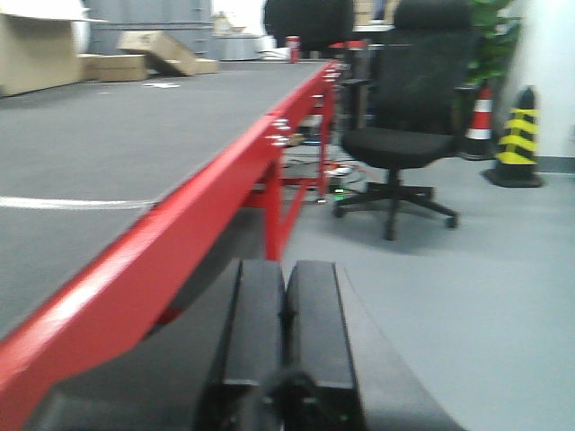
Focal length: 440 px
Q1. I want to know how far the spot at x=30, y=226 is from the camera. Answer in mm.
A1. 497 mm.

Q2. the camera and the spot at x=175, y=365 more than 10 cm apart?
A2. No.

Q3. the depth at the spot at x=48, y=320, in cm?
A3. 32.8 cm.

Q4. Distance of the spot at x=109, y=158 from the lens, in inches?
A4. 30.2 in.

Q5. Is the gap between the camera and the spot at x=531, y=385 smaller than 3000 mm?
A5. Yes.

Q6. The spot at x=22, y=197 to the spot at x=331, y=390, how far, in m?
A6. 0.624 m.

